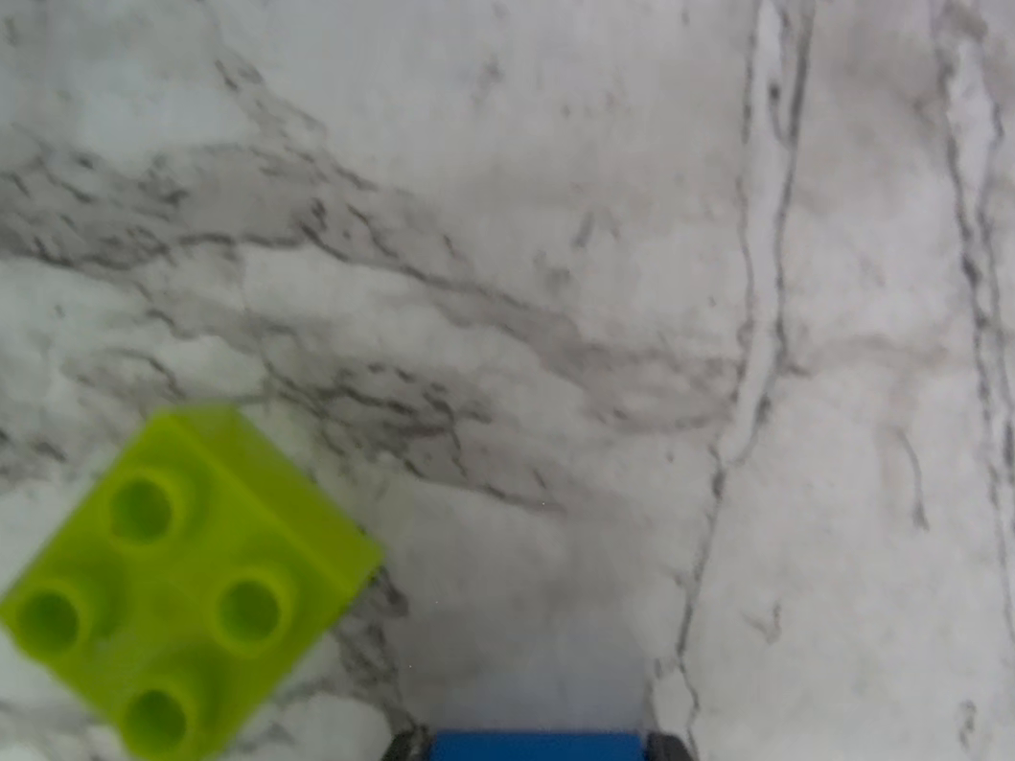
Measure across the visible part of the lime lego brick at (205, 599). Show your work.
Real span ~ 2.9 cm
Edges: (87, 496), (287, 671)
Span in pixels = sqrt((287 - 87)**2 + (671 - 496)**2) = 266 px
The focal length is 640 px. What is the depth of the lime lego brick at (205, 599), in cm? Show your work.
Distance from the camera = focal length * real span / span in pixels = 640 * 2.9 / 266 = 7.0 cm
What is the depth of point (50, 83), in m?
0.084
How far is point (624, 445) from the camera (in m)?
0.089
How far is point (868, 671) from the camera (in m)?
0.092
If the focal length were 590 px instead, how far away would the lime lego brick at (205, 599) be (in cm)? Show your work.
Distance from the camera = focal length * real span / span in pixels = 590 * 2.9 / 266 = 6.4 cm
